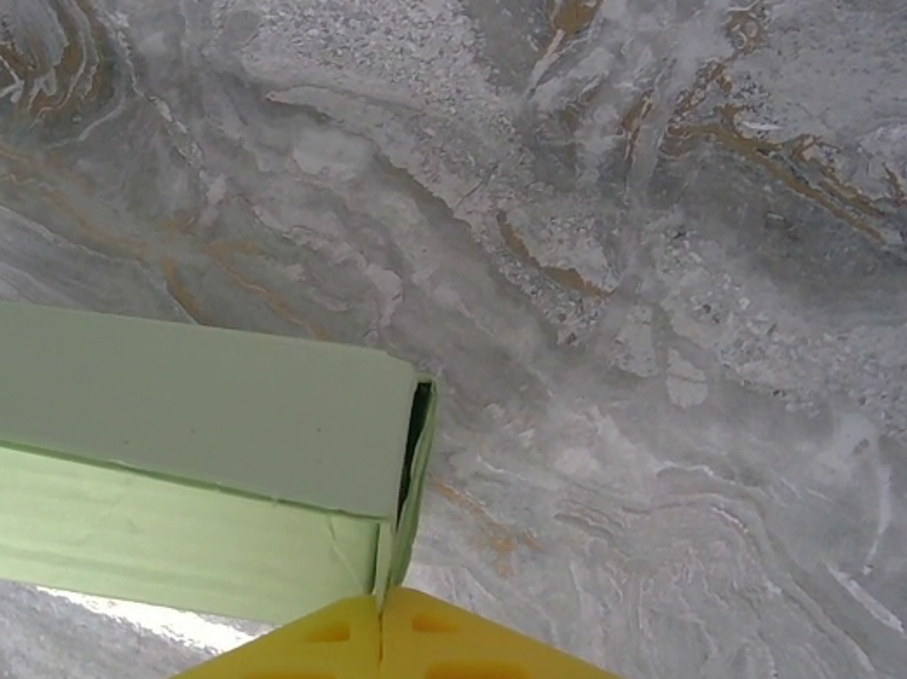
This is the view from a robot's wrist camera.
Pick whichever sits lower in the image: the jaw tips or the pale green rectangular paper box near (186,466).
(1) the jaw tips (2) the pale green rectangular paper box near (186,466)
(1) the jaw tips
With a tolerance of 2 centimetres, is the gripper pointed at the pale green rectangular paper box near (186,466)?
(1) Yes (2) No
(2) No
